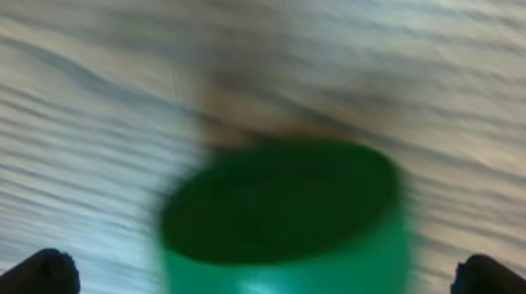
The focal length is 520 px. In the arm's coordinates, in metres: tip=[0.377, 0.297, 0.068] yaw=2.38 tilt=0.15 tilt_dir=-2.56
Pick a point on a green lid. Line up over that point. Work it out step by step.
Green lid: pixel (322, 269)
Going straight down, the gripper lands at: (262, 144)
Offset right in the picture ≈ 0.013 m
Offset up in the picture ≈ -0.012 m
Picture right, in the arm's axes = (cos(yaw), sin(yaw)) = (cos(2.38), sin(2.38)) = (-0.724, 0.690)
Picture up, in the arm's axes = (-sin(yaw), cos(yaw)) = (-0.690, -0.724)
Move = offset right × picture right + offset up × picture up = 0.013 × (-0.724, 0.690) + (-0.012) × (-0.690, -0.724) = (-0.001, 0.018) m
Goal = tip + move = (0.377, 0.297) + (-0.001, 0.018) = (0.376, 0.315) m
Distance to move = √((-0.001)² + 0.018²) = 0.018 m
Already lined up (within 0.02 m)? 0.018 < 0.02, so yes
